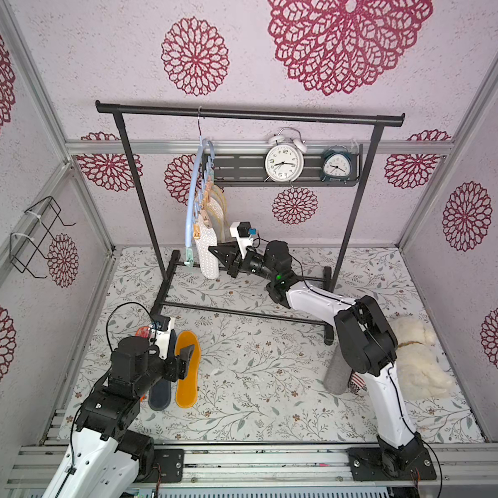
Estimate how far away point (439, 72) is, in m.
0.812
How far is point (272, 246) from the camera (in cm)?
75.1
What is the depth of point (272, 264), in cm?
76.2
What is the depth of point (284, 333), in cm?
99.3
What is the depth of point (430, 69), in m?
0.805
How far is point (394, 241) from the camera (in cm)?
127.1
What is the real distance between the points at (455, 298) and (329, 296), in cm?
60.0
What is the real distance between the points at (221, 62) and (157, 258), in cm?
57.9
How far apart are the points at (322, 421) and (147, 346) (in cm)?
53.0
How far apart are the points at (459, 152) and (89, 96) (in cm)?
109.5
